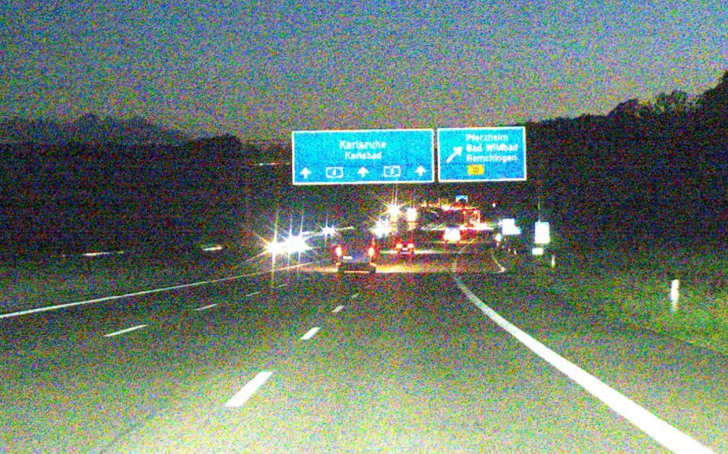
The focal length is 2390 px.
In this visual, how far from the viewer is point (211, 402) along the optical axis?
23471 mm

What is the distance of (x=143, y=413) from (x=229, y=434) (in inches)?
114

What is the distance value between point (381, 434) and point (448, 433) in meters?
0.56

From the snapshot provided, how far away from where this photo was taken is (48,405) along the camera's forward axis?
23210 mm

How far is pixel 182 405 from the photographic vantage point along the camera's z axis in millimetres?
23232

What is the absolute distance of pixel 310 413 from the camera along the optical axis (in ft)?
73.0

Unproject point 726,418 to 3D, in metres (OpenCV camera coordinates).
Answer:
(3.40, 1.78, 22.32)

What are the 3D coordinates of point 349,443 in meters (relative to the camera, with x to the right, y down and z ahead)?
(-0.12, 1.70, 18.84)

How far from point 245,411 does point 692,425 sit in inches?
165

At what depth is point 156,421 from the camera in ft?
69.1

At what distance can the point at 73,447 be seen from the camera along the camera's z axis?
18.4 metres

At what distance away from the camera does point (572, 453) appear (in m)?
18.2

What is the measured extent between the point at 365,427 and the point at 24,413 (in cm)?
348

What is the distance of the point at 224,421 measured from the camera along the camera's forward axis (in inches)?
834

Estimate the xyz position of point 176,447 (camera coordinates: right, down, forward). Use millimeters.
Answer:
(-1442, 1690, 18416)

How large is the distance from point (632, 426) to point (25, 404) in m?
5.99

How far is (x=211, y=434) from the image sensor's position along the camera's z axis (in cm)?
1941
